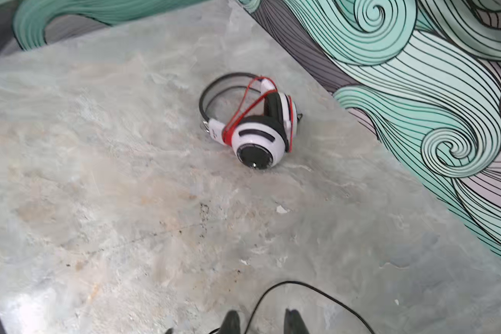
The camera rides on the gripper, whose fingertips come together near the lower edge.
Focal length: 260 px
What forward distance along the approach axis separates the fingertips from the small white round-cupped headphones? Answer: 35.3 cm
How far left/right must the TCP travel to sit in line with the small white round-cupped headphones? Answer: right by 0.3 cm
